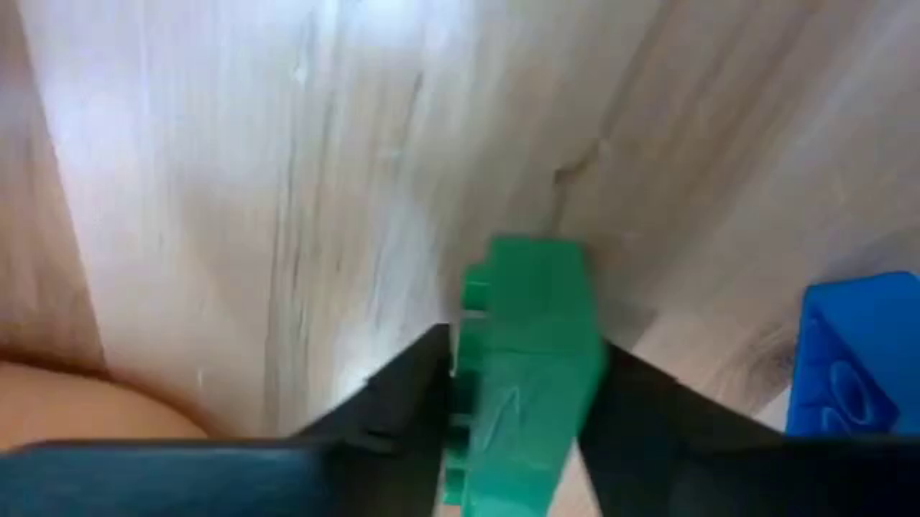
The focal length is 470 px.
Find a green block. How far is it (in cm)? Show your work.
Location: (528, 365)
Opposite edges: (455, 373), (597, 385)
Apparent size = sqrt((597 - 455)^2 + (385 - 373)^2) = 143 px
True size ≈ 2.4 cm
Distance from the camera = focal length * true size / apparent size = 470 * 2.4 / 143 = 7.9 cm
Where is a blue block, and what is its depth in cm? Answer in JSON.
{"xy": [854, 397], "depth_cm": 8.5}
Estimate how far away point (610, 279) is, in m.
0.100
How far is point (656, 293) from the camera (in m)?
0.102
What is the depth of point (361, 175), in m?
0.088
